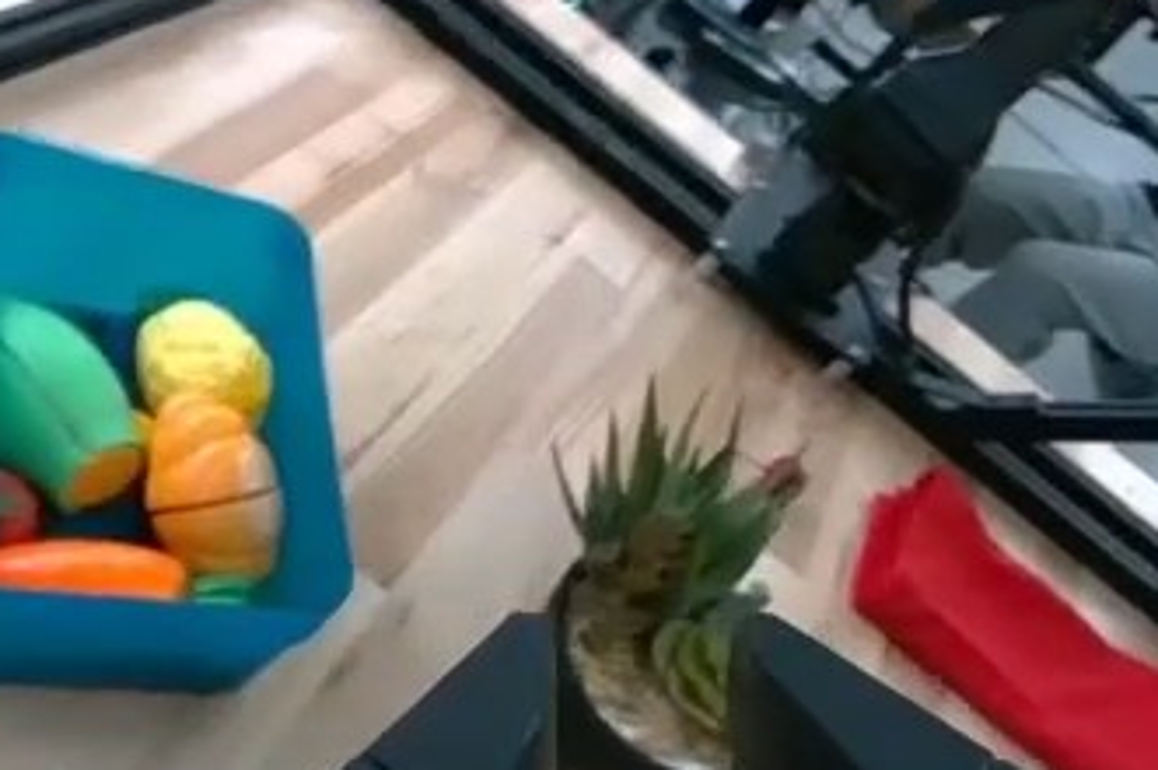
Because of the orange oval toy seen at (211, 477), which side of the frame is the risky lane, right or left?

left

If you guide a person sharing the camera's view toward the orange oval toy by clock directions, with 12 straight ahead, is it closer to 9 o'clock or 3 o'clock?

9 o'clock

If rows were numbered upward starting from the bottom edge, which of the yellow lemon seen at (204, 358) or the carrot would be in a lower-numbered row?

the carrot

